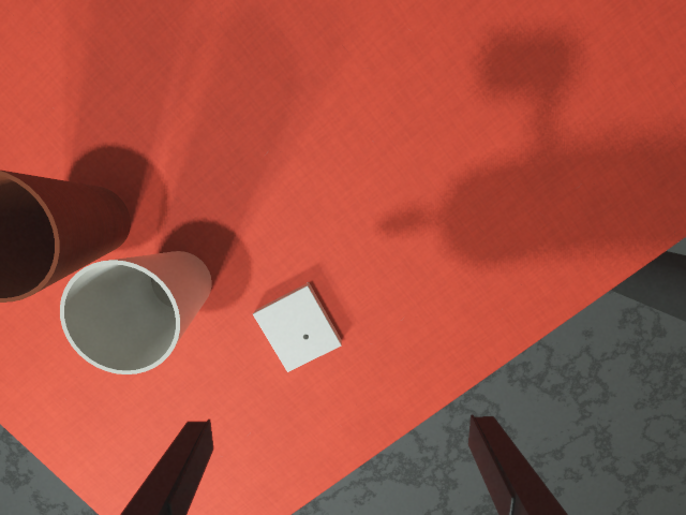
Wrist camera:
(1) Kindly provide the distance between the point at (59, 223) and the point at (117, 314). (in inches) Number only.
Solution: 3.8
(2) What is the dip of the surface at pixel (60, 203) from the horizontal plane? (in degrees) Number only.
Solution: 83
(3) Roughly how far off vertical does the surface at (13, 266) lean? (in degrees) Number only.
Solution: 7
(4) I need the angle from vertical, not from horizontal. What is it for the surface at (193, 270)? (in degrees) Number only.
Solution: 7
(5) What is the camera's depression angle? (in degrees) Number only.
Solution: 79
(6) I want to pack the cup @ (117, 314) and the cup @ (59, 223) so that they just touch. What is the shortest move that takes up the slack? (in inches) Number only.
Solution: 0.3
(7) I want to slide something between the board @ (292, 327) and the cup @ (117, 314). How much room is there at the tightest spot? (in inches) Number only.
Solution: 1.8
